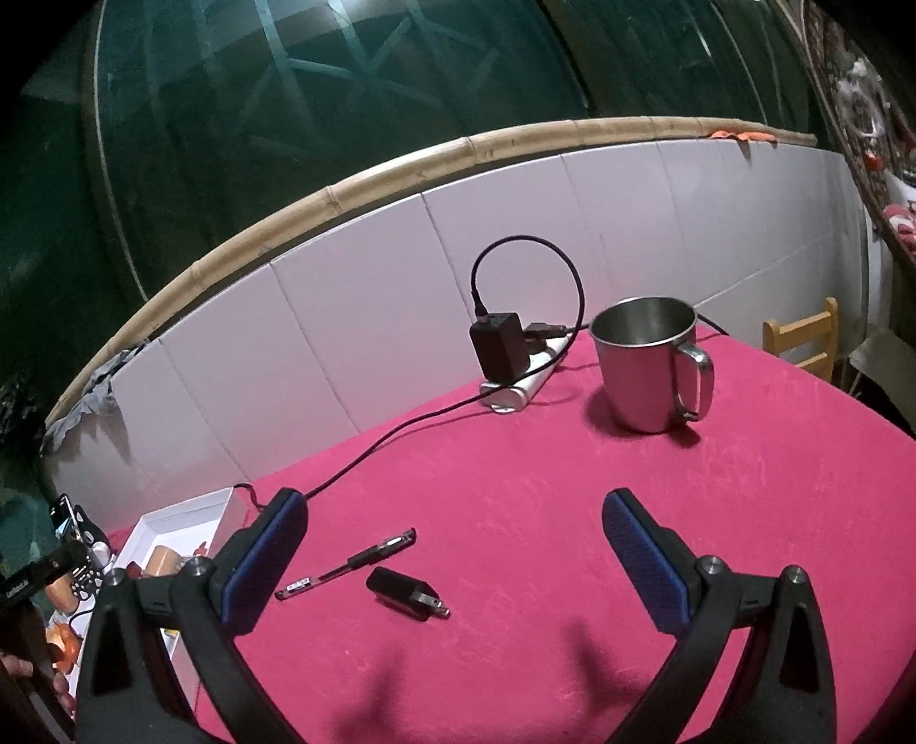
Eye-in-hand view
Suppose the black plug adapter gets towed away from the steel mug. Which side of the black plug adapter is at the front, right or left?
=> Left.
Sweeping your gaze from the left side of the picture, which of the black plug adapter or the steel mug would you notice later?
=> The steel mug.
